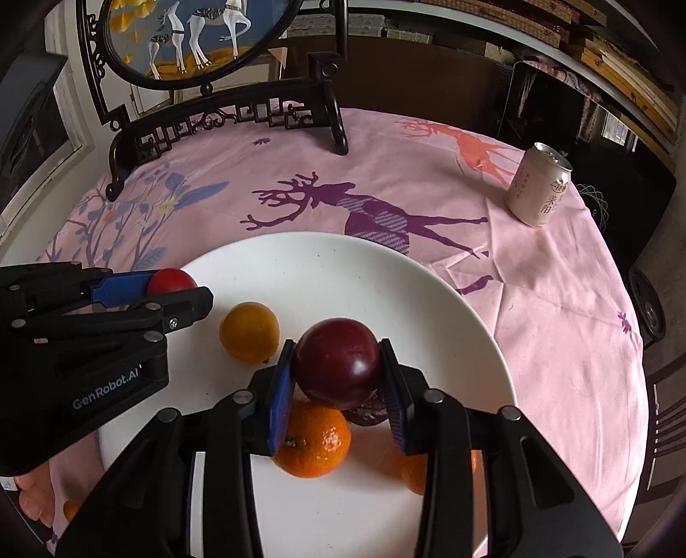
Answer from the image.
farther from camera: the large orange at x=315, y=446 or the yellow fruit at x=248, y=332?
the yellow fruit
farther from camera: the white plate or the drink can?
the drink can
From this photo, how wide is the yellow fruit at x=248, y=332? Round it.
about 4 cm
